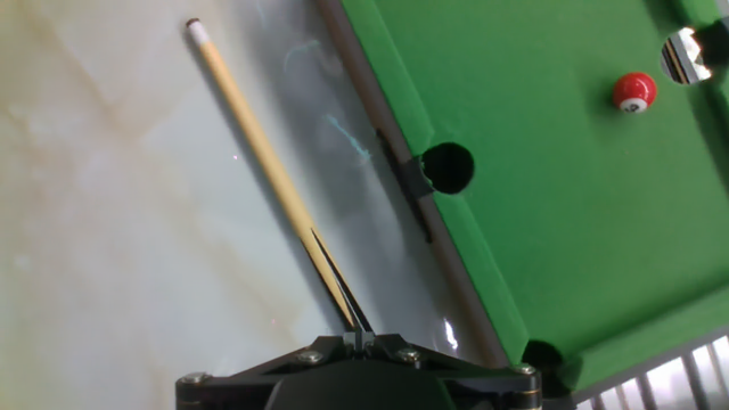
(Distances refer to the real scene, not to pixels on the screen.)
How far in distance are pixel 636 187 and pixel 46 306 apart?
433 millimetres

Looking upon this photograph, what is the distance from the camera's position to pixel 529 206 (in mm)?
340

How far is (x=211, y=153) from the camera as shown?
388 mm

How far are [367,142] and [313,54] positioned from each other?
7.8 cm

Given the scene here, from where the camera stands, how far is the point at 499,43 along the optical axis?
0.336 meters

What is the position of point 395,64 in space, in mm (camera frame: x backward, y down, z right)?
(-318, -84, 17)

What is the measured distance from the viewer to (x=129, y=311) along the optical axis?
39.3cm

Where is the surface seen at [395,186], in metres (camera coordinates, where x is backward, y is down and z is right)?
(-0.394, -0.011, 0.021)

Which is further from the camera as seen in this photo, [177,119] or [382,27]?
[177,119]

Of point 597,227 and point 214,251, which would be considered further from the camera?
point 214,251

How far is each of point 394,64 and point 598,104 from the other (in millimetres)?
137

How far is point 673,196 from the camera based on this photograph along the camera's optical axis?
1.120ft

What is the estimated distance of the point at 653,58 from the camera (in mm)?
336

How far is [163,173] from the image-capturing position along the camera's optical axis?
0.388m

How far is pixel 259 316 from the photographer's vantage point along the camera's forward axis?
395mm

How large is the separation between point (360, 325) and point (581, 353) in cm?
15.3

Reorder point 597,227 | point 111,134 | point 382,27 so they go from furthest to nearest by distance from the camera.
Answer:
point 111,134 > point 597,227 > point 382,27

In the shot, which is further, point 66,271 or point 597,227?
point 66,271

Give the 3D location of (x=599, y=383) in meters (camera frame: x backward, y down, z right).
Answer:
(-0.330, 0.117, 0.148)

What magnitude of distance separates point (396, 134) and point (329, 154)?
0.085 meters

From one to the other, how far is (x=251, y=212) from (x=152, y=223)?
75mm

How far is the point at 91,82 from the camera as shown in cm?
38.4

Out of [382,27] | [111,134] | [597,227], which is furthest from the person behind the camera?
[111,134]
